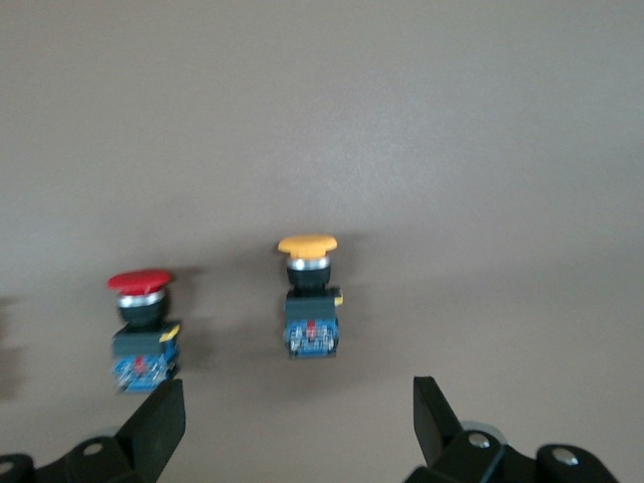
Input: In the wrist-mounted camera's picture, how far above or below the tool's aim does the yellow cap at pixel (309, 247) appear? Use a full sentence.
Output: In the gripper frame, the vertical correction needed to align with the yellow cap at pixel (309, 247) is 46 millimeters up.
Input: How far forward until the jaws are level with the yellow cap at pixel (309, 247)? Use a full sentence.
Output: The forward distance from the fingertips along the gripper's pointing direction to the yellow cap at pixel (309, 247) is 100 millimeters.
Input: Exercise: find the lateral displacement from the fingertips to the yellow cap at pixel (309, 247). Use a full sentence.
Output: The left-right offset of the yellow cap at pixel (309, 247) with respect to the end effector is 2 millimeters right.
